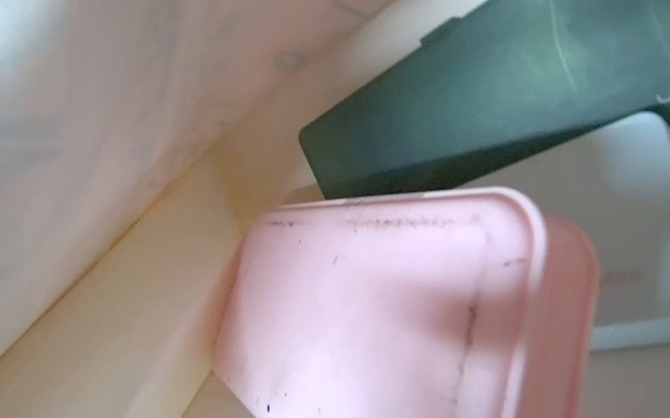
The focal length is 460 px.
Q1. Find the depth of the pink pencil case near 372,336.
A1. approx. 14.1 centimeters

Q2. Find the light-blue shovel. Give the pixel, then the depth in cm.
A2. I can't answer that: there isn't a light-blue shovel in the photo.

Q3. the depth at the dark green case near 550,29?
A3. approx. 16.3 centimeters

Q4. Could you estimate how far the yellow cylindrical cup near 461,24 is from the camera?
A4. No yellow cylindrical cup in view, so I can't say.

